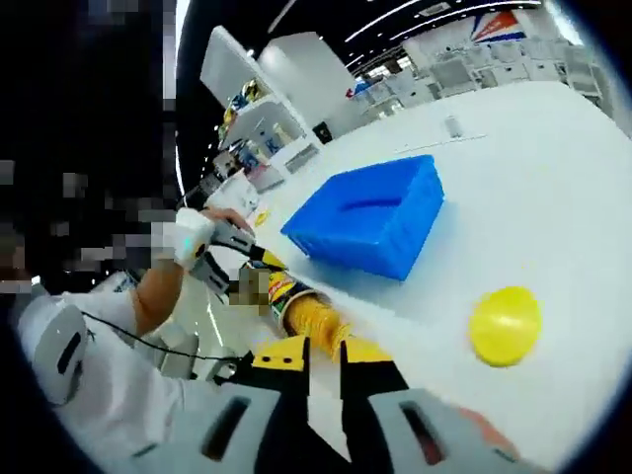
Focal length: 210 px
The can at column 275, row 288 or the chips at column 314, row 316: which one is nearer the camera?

The chips, it seems.

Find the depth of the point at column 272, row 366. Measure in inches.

I'd say 2.9 inches.

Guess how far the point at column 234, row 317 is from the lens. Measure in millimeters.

Roughly 380 millimeters.

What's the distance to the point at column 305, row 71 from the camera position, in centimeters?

222.8 centimeters or so.

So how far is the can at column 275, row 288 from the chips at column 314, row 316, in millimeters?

About 73 millimeters apart.

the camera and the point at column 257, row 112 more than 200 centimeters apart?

no

